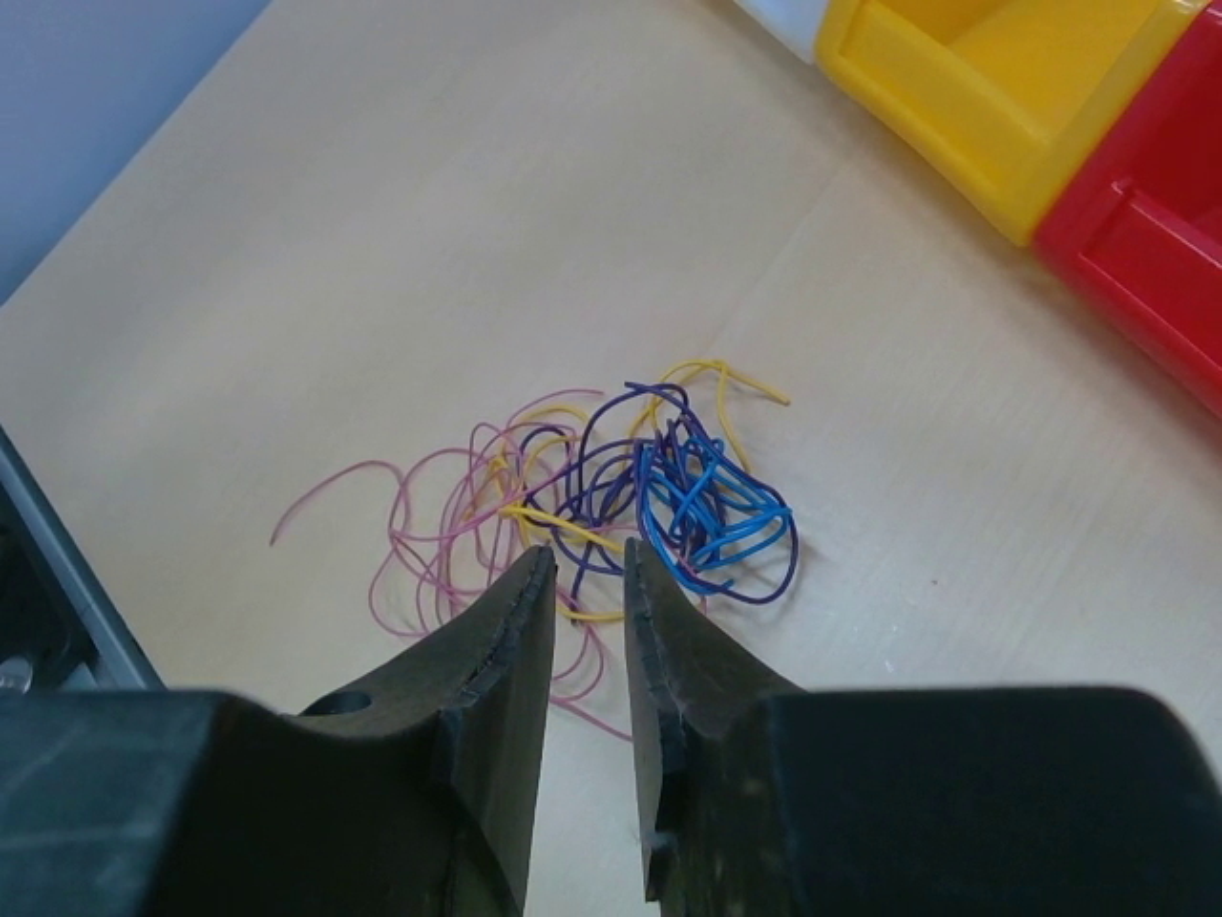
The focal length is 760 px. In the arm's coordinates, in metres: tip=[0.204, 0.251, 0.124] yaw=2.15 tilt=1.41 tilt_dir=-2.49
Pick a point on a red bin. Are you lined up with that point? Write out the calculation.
Red bin: at (1131, 234)
Where the gripper would land if lowered vertically: (729, 681)
Error right in the image ≈ 0.130 m
Error up in the image ≈ 0.092 m
Image right, in the arm's axes = (cos(yaw), sin(yaw)) = (cos(2.15), sin(2.15)) = (-0.547, 0.837)
Image up, in the arm's axes = (-sin(yaw), cos(yaw)) = (-0.837, -0.547)
Move = error right × image right + error up × image up = 0.130 × (-0.547, 0.837) + 0.092 × (-0.837, -0.547) = (-0.148, 0.058) m
Goal = tip + move = (0.204, 0.251) + (-0.148, 0.058) = (0.056, 0.309) m
Length of the move = √((-0.148)² + 0.058²) = 0.159 m
Lined up (within 0.02 m)? 0.159 ≥ 0.02, so no
